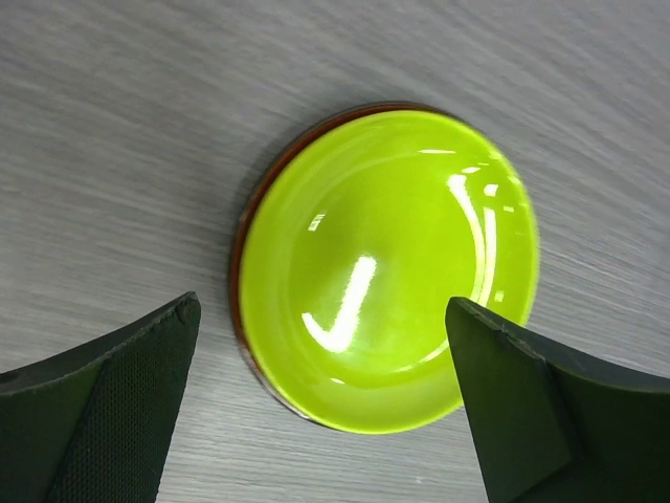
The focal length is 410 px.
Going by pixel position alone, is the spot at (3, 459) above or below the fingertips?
below
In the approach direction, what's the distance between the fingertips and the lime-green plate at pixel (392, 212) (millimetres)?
59 mm
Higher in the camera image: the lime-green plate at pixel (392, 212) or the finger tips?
the lime-green plate at pixel (392, 212)
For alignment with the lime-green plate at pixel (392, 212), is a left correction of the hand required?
no
